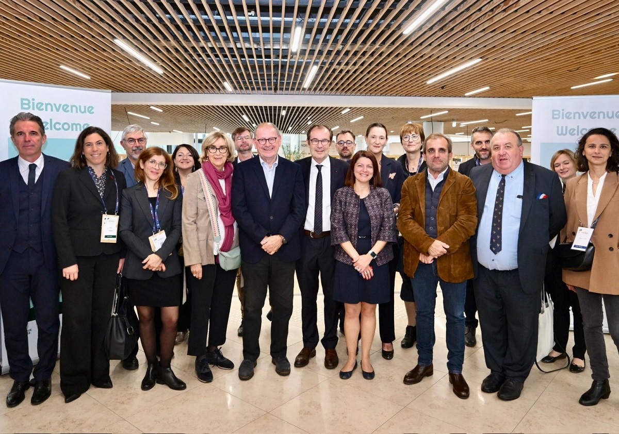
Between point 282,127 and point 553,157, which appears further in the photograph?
point 282,127

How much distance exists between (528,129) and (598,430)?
66.5 ft

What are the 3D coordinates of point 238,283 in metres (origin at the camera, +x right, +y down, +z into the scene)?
(-0.69, 0.64, 3.79)

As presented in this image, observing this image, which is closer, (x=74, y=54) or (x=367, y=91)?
(x=74, y=54)

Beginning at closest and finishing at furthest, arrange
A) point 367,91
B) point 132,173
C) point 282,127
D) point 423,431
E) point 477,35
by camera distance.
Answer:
1. point 423,431
2. point 132,173
3. point 477,35
4. point 367,91
5. point 282,127

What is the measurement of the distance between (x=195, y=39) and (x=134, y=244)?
6073 millimetres

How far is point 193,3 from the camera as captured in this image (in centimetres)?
569

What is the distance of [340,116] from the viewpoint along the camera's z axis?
14.6 metres

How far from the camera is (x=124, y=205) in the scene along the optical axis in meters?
2.64

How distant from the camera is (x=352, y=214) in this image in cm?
279

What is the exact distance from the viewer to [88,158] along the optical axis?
2.64 m

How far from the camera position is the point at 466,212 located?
259 cm

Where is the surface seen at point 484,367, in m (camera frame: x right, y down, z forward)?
(1.38, 1.19, 3.09)

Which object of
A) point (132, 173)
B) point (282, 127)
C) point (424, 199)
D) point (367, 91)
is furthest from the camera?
point (282, 127)

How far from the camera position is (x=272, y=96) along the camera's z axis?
39.5ft

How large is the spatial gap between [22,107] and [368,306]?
10.4 feet

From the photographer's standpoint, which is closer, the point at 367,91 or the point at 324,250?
the point at 324,250

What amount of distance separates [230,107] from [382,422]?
12191 millimetres

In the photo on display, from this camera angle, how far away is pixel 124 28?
655 centimetres

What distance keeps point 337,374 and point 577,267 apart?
1.79 m

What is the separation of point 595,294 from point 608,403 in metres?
0.73

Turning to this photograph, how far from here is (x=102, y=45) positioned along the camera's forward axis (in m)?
7.29

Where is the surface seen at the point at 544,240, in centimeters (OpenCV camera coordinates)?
(150, 15, 249)
